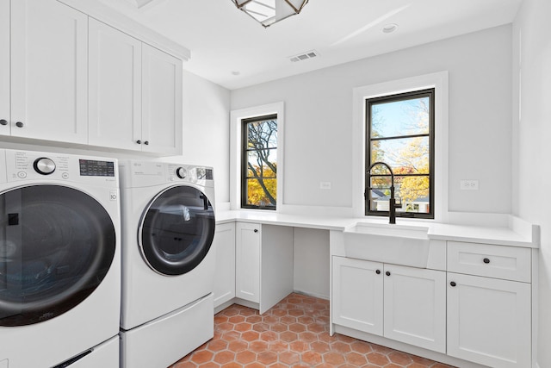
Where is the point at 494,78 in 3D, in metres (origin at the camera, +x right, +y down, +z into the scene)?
(1.70, -0.82, 2.18)

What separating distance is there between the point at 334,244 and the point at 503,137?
1.53 m

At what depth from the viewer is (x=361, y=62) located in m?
2.74

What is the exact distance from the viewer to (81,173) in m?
1.40

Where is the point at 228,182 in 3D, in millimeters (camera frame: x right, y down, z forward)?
(-598, -22, 3580)

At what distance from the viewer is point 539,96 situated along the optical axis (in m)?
1.59

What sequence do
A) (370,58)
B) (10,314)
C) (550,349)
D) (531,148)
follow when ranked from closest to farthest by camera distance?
1. (10,314)
2. (550,349)
3. (531,148)
4. (370,58)

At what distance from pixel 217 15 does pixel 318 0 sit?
2.37ft

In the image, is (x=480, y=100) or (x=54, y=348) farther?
(x=480, y=100)

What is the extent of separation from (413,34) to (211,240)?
2306 mm

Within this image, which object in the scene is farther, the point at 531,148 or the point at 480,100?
the point at 480,100

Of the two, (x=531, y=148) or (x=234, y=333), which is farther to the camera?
(x=234, y=333)

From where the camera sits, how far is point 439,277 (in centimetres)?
181

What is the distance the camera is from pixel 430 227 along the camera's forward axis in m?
2.17

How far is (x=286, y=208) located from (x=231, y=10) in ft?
6.38

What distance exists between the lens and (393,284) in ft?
6.39

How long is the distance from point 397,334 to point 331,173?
1.52 m

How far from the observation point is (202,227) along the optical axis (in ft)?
6.70

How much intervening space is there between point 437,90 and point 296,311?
2315 mm

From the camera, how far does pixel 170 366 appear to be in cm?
183

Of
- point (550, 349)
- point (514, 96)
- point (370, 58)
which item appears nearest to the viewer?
point (550, 349)

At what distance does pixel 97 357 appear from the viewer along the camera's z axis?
147cm

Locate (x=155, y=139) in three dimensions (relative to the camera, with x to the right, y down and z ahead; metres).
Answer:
(-0.99, -0.37, 2.32)
